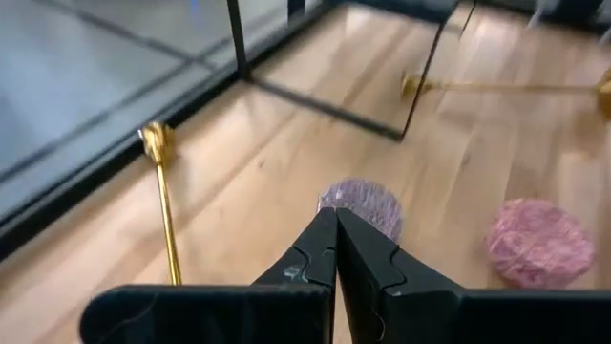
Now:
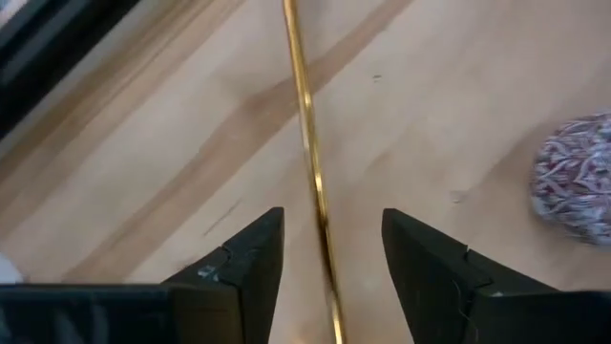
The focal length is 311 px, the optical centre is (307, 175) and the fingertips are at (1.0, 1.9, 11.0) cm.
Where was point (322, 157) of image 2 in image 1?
[182, 268]
